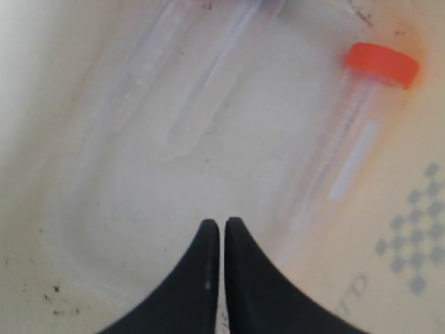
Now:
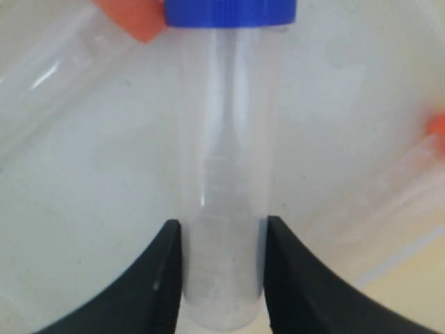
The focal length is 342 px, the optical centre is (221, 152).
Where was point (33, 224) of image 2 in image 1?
[142, 202]
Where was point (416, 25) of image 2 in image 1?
[377, 33]
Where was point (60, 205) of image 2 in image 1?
[160, 186]
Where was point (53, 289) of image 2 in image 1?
[158, 251]
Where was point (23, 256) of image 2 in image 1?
[137, 227]
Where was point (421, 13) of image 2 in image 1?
[379, 26]
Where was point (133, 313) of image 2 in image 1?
on the gripper
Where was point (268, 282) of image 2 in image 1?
on the gripper
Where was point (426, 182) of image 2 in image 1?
[410, 137]
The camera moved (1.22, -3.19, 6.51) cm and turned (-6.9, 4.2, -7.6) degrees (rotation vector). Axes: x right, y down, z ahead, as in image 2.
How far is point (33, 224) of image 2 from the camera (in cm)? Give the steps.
Match in image 1: (142, 202)
Lens distortion: small
Corrected for the turn = (142, 202) rotated by (6.9, -4.2, 7.6) degrees = (113, 149)
Shift in x = 113 - 33 = 80 px
Pixels from centre = 113 - 221 = -108 px
Depth = (focal length · move right - pixels from centre · move ahead) / shift = (342 · 1.22 - (-108) · 6.51) / 80 = (417.24 - (-703.08)) / 80 = 1120.32 / 80 = 14.0 cm
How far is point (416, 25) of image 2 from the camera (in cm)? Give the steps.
Match in image 1: (377, 33)
Lens distortion: small
Corrected for the turn = (377, 33) rotated by (6.9, -4.2, 7.6) degrees = (371, 10)
Shift in x = 371 - 416 = -45 px
Pixels from centre = 371 - 221 = 150 px
Depth = (focal length · move right - pixels from centre · move ahead) / shift = (342 · 1.22 - 150 · 6.51) / (-45) = (417.24 - 976.5) / (-45) = -559.26 / (-45) = 12.4 cm
